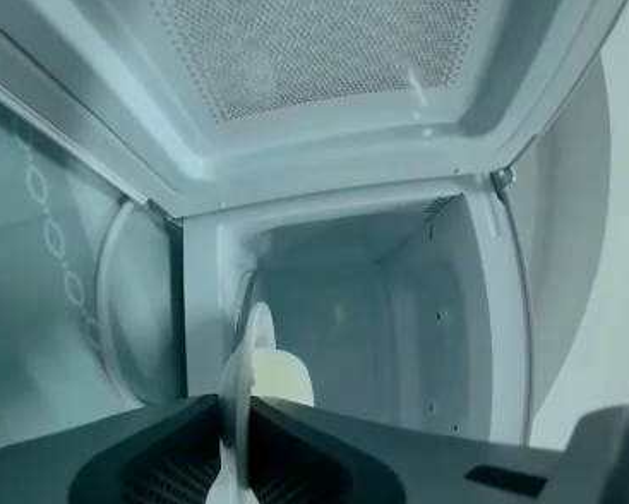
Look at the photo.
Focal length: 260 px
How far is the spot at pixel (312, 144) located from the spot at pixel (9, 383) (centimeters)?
Just about 18.2 centimetres.
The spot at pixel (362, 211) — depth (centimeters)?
Looks like 19.5 centimetres.
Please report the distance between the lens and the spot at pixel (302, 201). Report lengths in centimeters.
18.0 centimetres.
